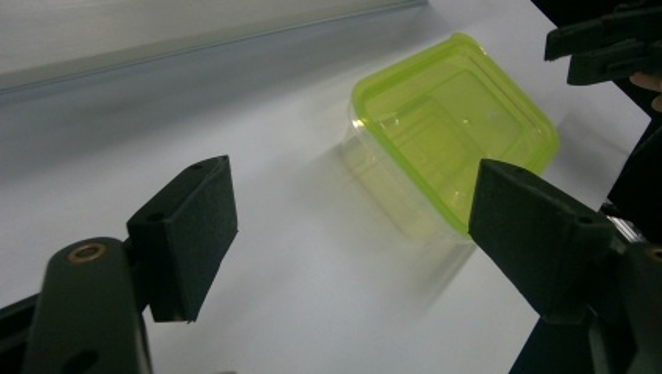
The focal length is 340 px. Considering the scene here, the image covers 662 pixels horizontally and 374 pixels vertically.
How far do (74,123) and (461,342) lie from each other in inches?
9.32

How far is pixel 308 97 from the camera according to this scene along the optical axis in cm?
23.5

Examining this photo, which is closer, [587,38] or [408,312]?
[408,312]

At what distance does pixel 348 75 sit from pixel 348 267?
0.494ft

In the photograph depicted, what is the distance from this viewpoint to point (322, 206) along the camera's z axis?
0.200 metres

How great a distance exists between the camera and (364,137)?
0.598 feet

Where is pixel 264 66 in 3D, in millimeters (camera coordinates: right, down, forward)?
(-46, -83, 232)

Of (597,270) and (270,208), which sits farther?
(270,208)

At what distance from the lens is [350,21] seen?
294 millimetres

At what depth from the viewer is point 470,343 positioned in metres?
0.196

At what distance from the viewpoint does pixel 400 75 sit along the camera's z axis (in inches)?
8.22

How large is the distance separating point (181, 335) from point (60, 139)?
0.359ft

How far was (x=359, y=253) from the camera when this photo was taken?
0.195 meters

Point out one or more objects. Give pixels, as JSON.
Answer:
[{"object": "container", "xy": [453, 141]}]

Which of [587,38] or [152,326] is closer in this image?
[152,326]

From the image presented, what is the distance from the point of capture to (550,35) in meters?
0.276

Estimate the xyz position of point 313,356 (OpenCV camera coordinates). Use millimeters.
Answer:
(-9, 80, 160)

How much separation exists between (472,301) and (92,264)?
0.675ft
